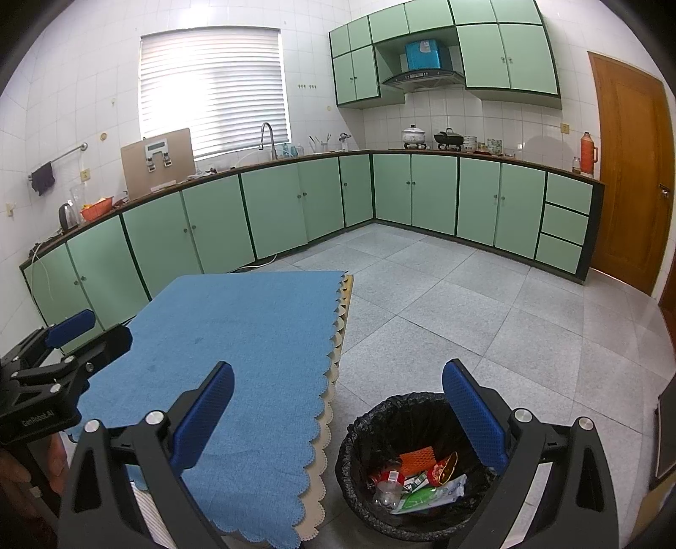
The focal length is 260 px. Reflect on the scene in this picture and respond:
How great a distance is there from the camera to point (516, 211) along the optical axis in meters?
1.500

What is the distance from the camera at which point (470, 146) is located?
1637 mm

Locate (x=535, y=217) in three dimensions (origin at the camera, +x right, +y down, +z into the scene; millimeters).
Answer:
(1383, -498, 1403)

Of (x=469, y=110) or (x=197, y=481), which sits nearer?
(x=197, y=481)

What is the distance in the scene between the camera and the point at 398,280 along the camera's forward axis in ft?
5.078

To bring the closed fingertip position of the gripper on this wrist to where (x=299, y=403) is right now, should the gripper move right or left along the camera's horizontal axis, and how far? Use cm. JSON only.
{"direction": "left", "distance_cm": 5.2}

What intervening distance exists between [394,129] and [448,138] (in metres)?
0.882

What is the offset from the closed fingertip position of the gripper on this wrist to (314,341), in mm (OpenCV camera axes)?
(-40, 48, 278)

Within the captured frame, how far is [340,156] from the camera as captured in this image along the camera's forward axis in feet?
6.711

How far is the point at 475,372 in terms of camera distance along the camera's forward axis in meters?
0.886

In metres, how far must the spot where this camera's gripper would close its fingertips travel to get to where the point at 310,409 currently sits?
0.209

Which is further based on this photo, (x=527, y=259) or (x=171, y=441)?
(x=527, y=259)

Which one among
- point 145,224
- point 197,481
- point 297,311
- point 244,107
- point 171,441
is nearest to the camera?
point 171,441

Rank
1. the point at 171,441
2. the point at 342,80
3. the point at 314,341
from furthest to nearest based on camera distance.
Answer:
the point at 342,80, the point at 314,341, the point at 171,441

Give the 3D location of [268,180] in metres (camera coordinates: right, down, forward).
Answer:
(-0.504, -0.770, 1.694)

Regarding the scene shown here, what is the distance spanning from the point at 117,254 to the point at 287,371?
1.516 metres

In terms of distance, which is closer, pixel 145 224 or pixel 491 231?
pixel 145 224

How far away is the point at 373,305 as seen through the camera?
1356mm

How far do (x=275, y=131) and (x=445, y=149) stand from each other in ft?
5.100

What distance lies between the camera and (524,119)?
4.705 ft

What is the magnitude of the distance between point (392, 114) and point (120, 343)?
3.077 meters

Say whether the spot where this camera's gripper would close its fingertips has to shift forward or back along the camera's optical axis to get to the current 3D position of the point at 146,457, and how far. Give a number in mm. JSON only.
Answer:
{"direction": "back", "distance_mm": 81}

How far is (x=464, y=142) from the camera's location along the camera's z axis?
1.680m

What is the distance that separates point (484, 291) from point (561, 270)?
0.771 meters

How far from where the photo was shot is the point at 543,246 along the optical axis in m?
1.432

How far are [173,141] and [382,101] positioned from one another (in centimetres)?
202.9

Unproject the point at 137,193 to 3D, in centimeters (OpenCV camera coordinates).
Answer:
(-132.9, -62.4, 124.9)
